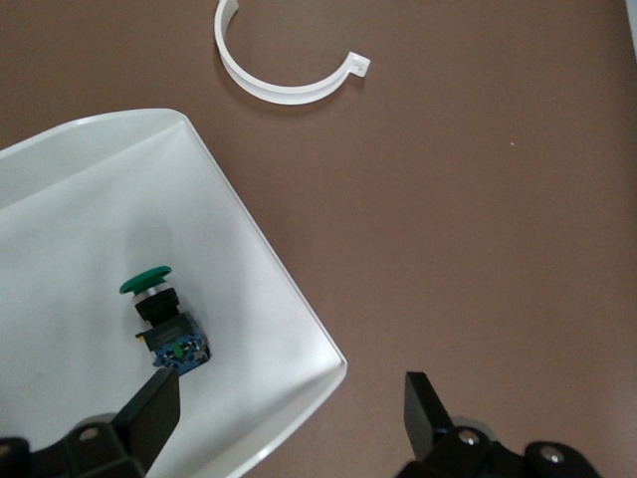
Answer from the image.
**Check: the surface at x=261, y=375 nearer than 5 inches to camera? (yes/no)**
no

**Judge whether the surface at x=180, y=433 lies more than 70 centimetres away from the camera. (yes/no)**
no

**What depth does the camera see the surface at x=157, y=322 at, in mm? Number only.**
295

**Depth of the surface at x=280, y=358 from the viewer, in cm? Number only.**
31.6

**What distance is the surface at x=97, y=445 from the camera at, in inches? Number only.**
4.0

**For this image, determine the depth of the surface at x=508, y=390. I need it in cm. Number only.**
40.1

